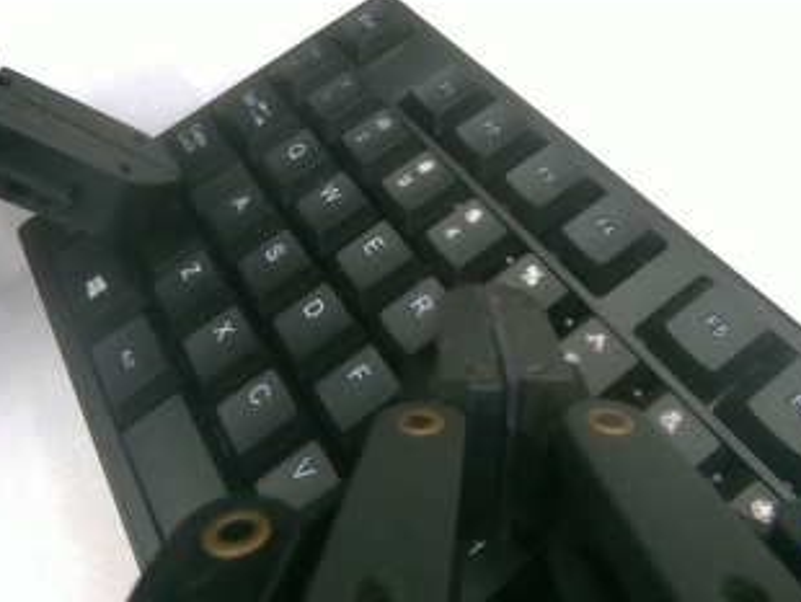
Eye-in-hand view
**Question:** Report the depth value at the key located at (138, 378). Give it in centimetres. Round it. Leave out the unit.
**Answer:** 12

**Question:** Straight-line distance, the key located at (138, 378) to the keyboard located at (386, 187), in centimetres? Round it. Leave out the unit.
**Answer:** 7

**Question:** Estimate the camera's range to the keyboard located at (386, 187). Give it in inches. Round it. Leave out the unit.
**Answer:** 5

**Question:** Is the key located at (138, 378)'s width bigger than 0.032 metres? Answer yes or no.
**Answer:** No

